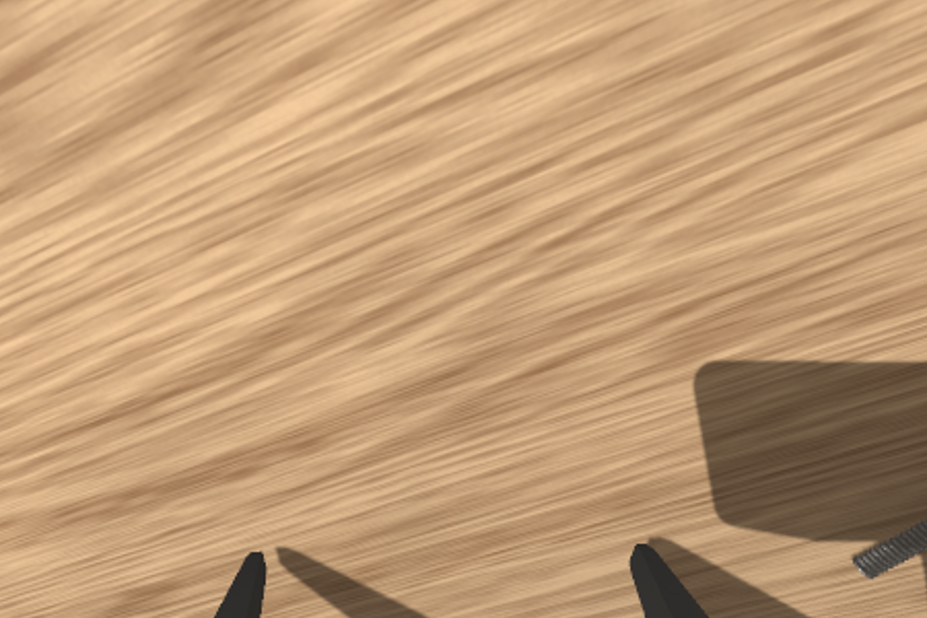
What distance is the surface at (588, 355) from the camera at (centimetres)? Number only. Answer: 9.1
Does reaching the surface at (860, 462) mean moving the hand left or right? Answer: right
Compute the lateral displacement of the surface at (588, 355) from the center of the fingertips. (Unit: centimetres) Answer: 1.9 to the right
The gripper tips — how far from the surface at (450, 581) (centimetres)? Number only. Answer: 1.9
